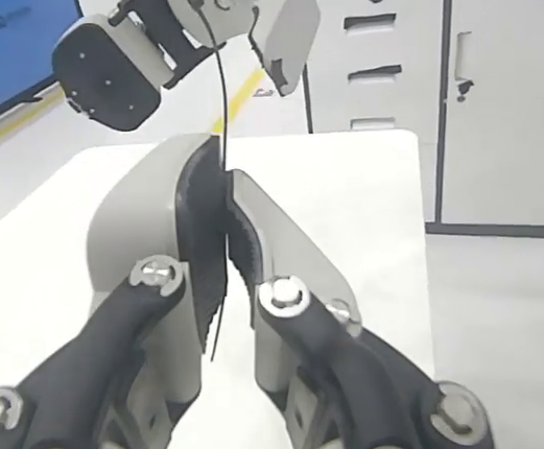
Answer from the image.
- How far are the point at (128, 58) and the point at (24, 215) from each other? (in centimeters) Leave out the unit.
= 51
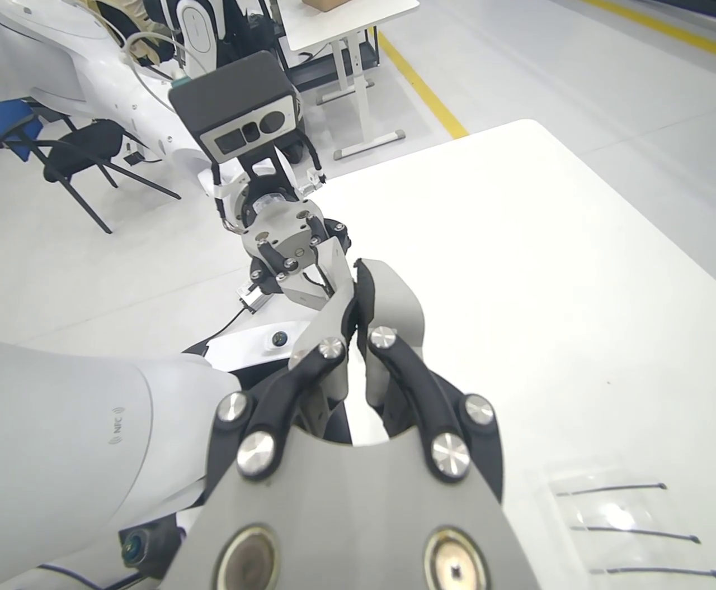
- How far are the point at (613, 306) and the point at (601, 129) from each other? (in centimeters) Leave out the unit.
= 159
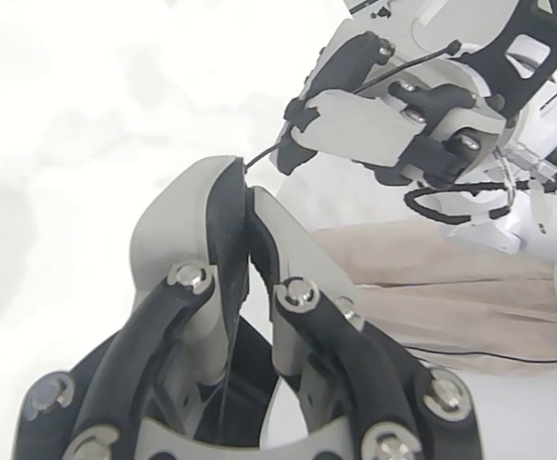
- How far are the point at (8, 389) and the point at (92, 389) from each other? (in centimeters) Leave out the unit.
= 24
